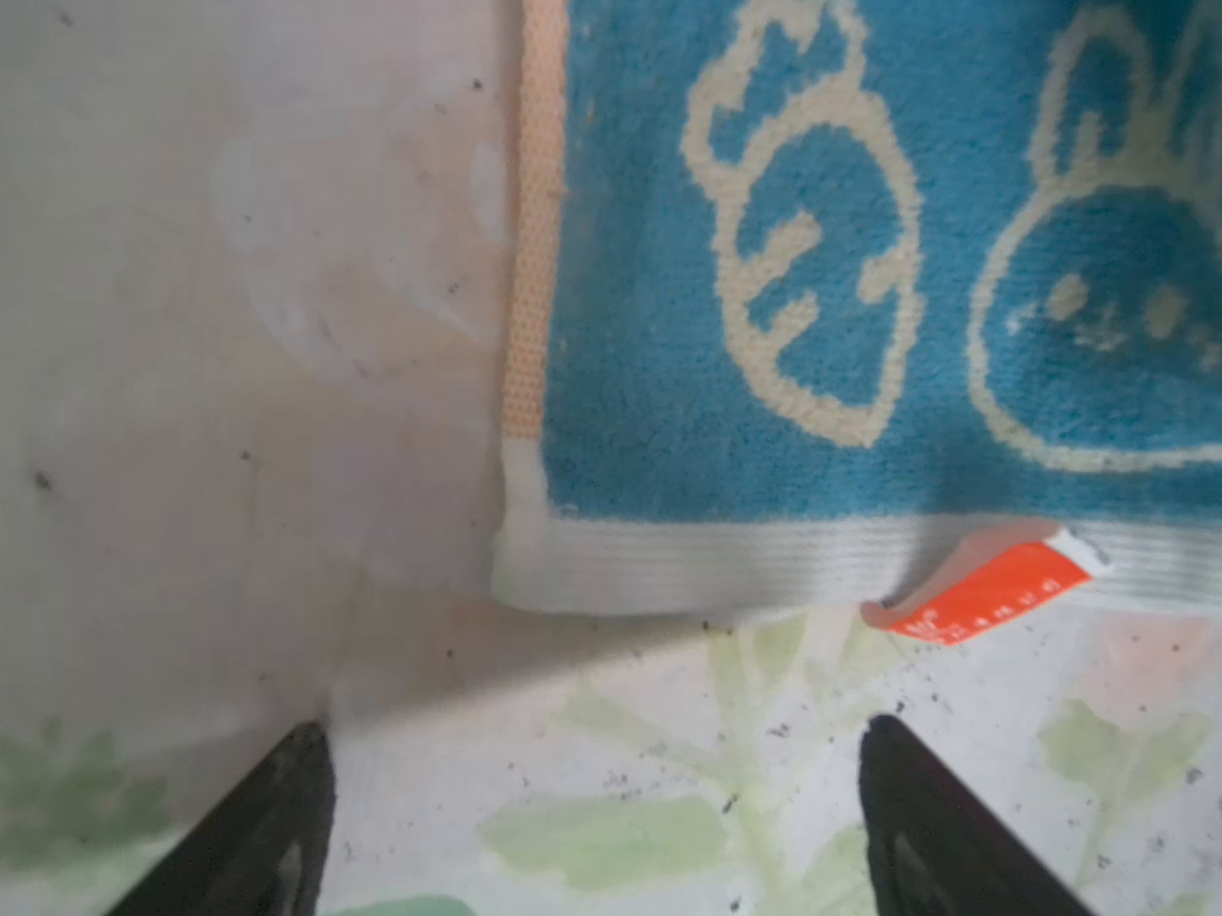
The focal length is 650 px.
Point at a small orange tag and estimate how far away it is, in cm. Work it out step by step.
Location: (1034, 570)
Edges: (907, 635), (1088, 544)
Size in pixels = sqrt((1088 - 907)**2 + (635 - 544)**2) = 203 px
Real size ~ 3.1 cm
Distance = focal length * real size / size in pixels = 650 * 3.1 / 203 = 9.9 cm
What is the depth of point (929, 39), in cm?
9.2
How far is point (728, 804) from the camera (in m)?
0.12
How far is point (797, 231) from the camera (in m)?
0.10
